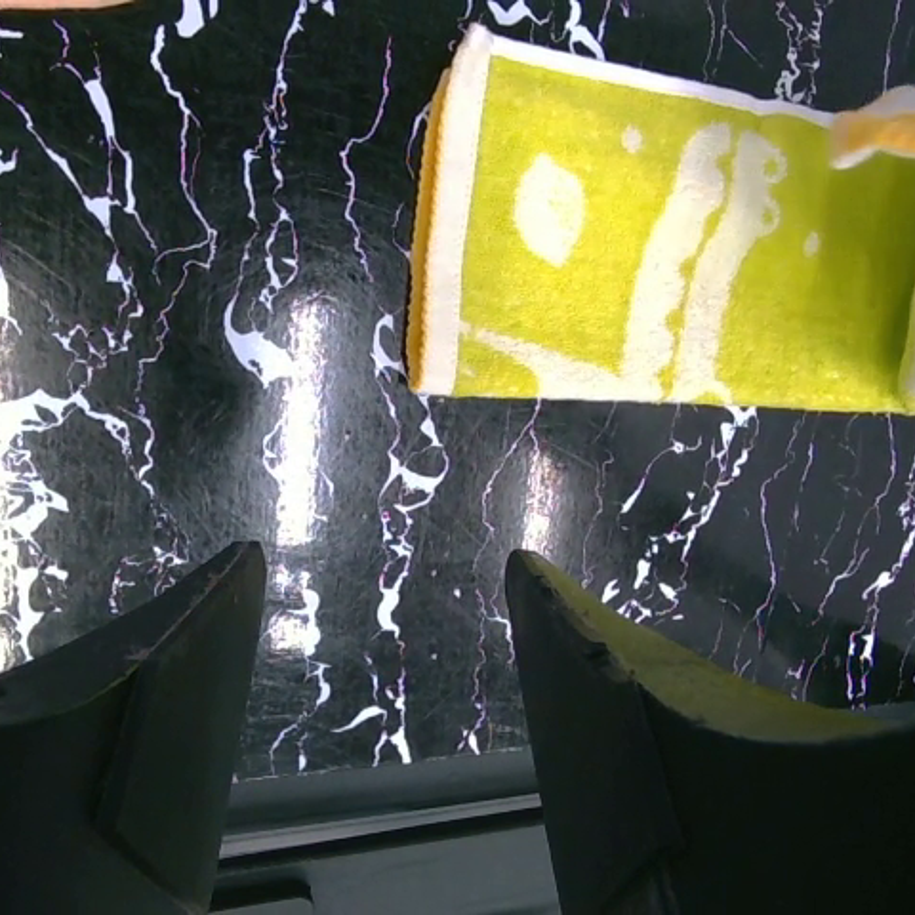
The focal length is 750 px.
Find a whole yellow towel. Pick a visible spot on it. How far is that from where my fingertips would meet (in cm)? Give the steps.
Where the fingertips would meet: at (384, 561), depth ≈ 14.9 cm
Whole yellow towel: at (639, 237), depth ≈ 29.1 cm
Ahead = object depth − fingertip depth = 29.1 − 14.9 = 14.2 cm
Right of the fingertips ≈ 9.8 cm
Down from the fingertips ≈ -10.9 cm
Total distance = √(ahead² + right² + down²) = √(14.2² + 9.8² + (-10.9)²) = 20.4 cm
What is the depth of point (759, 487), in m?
0.357
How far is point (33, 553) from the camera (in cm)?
25.8
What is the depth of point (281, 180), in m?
0.253
